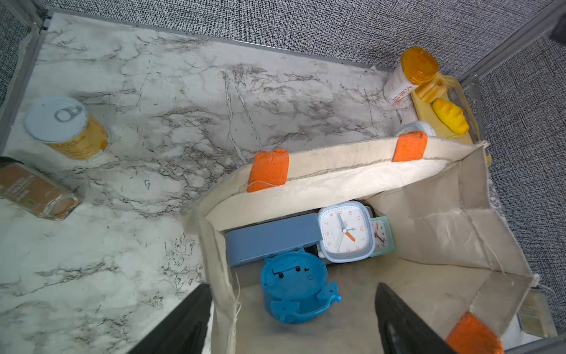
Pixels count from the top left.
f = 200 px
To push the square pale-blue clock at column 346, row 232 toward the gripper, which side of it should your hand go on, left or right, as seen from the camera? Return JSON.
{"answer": "right"}
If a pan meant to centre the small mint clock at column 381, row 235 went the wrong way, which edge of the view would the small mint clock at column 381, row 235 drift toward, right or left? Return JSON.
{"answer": "right"}
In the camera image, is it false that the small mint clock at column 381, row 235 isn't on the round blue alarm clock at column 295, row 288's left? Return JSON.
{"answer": "no"}
